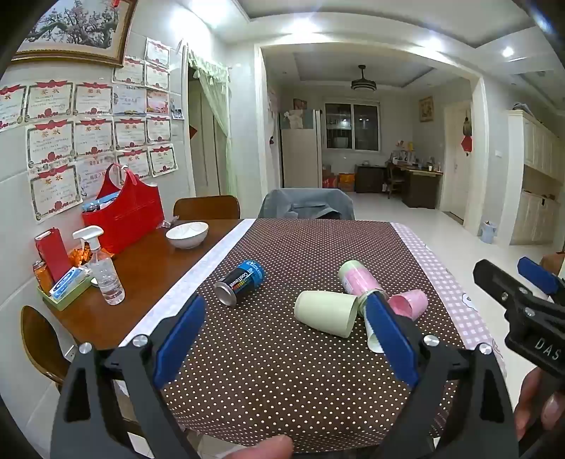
To make space for a caption beside the spray bottle at (102,268), away from the pink-and-green jar, should the image be padded on the right or left edge? Left.
Suppose the red basket at (123,212) gets flicked horizontally so it leaves the picture as soon as possible. Does it go right or left? Left.
Rotate the picture 270 degrees clockwise. Does the pale green cup at (326,312) end up below or above the spray bottle at (102,268)? Above.
In a top-bottom mirrored copy of this photo, which side shows the red basket at (123,212), left or right? Left.
If this photo were printed on thin paper, held up to a light and viewed from the back, on which side would the pink cup at (409,303) be: left or right? Left.
